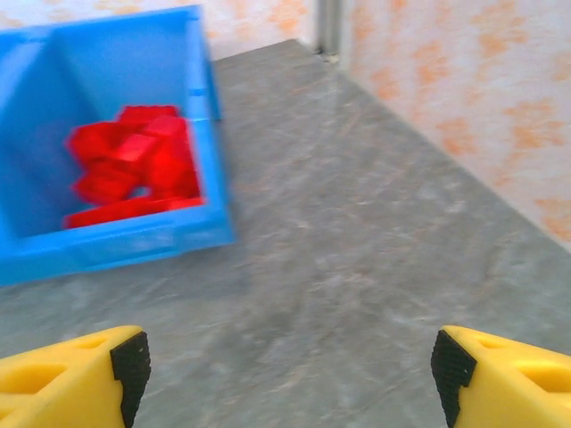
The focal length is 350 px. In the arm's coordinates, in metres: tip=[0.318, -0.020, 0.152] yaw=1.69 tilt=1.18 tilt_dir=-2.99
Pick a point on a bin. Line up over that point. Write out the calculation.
Bin: at (117, 249)
Going straight down, the gripper lands: below the image
Error right in the image ≈ -0.130 m
Error up in the image ≈ 0.107 m
Image right, in the arm's axes = (cos(yaw), sin(yaw)) = (cos(1.69), sin(1.69)) = (-0.119, 0.993)
Image up, in the arm's axes = (-sin(yaw), cos(yaw)) = (-0.993, -0.119)
Move = error right * image right + error up * image up = -0.130 * (-0.119, 0.993) + 0.107 * (-0.993, -0.119) = (-0.091, -0.142) m
Target = tip + move = (0.318, -0.020) + (-0.091, -0.142) = (0.227, -0.162) m
Length of the move = sqrt((-0.091)^2 + (-0.142)^2) = 0.169 m
Already lined up (within 0.02 m)? 0.169 >= 0.02, so no
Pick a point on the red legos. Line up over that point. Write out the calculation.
Red legos: at (134, 174)
Going straight down, the gripper lands: below the image
Error right in the image ≈ -0.151 m
Error up in the image ≈ 0.200 m
Image right, in the arm's axes = (cos(yaw), sin(yaw)) = (cos(1.69), sin(1.69)) = (-0.119, 0.993)
Image up, in the arm's axes = (-sin(yaw), cos(yaw)) = (-0.993, -0.119)
Move = error right * image right + error up * image up = -0.151 * (-0.119, 0.993) + 0.200 * (-0.993, -0.119) = (-0.181, -0.174) m
Target = tip + move = (0.318, -0.020) + (-0.181, -0.174) = (0.137, -0.194) m
Length of the move = sqrt((-0.181)^2 + (-0.174)^2) = 0.251 m
Already lined up (within 0.02 m)? 0.251 >= 0.02, so no
